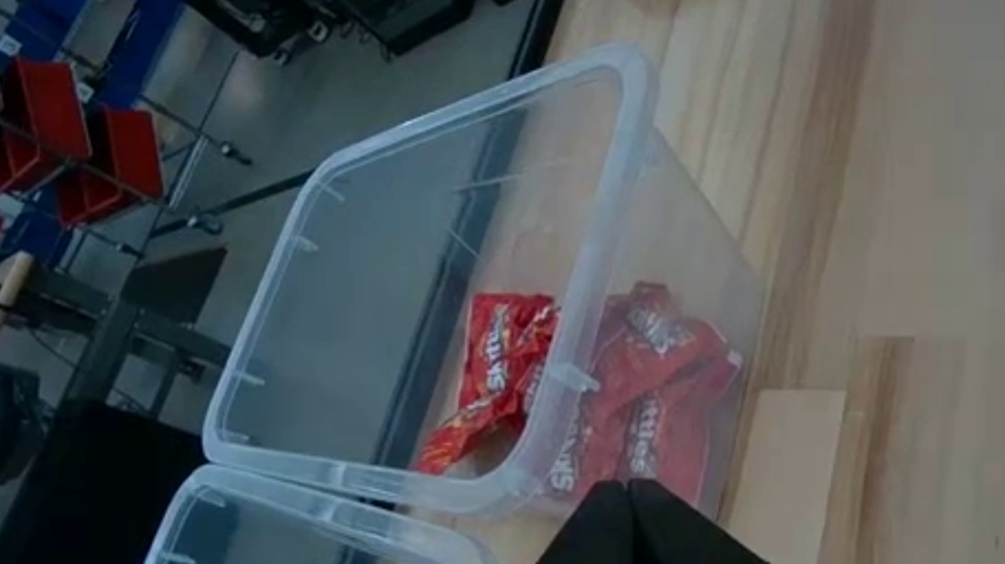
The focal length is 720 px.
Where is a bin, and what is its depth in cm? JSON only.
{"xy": [600, 239], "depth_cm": 24.2}
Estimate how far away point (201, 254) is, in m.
3.607
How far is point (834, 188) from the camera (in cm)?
36.1
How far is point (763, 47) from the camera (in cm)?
43.3
